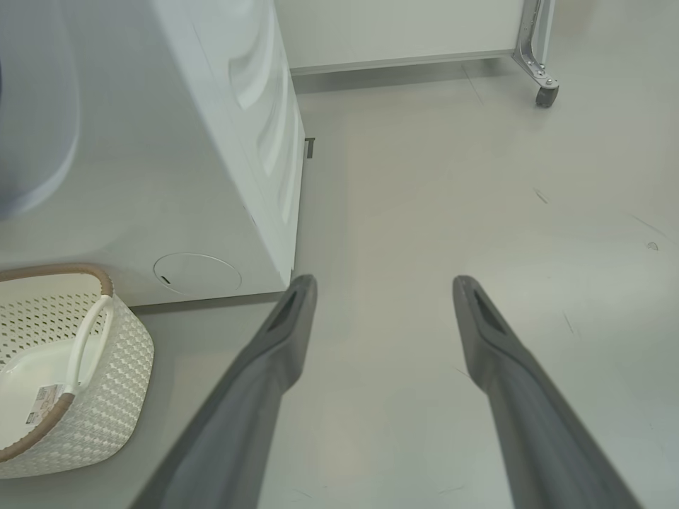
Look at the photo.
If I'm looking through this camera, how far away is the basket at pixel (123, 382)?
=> 43.1 centimetres
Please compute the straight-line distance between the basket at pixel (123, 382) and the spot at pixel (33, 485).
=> 19.6 centimetres
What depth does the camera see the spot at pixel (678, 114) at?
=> 78.1 centimetres
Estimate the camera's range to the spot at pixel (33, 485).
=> 43.7 centimetres
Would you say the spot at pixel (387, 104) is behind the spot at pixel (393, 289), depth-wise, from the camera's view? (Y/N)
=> Y
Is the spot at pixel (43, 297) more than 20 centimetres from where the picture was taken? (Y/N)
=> Y
